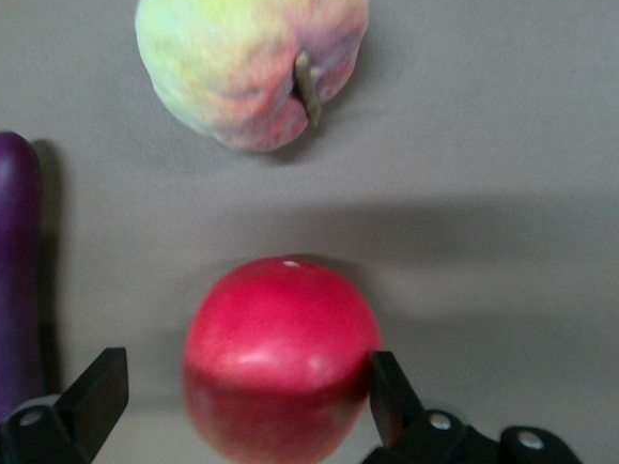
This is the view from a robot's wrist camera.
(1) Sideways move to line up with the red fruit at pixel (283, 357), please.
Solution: 12 mm right
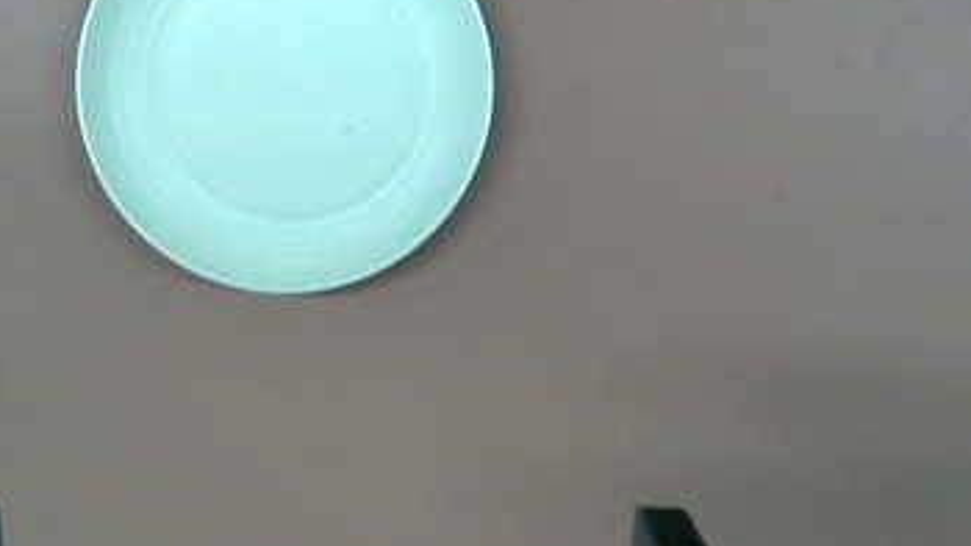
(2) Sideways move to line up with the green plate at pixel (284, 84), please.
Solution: 49 mm left
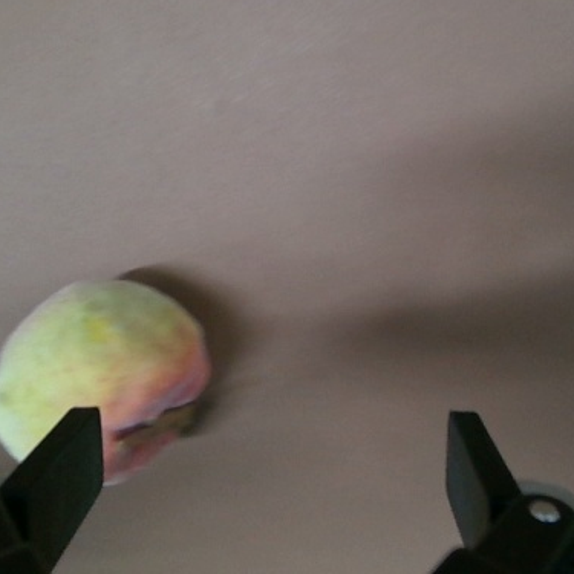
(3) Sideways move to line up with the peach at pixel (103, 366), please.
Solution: 62 mm left
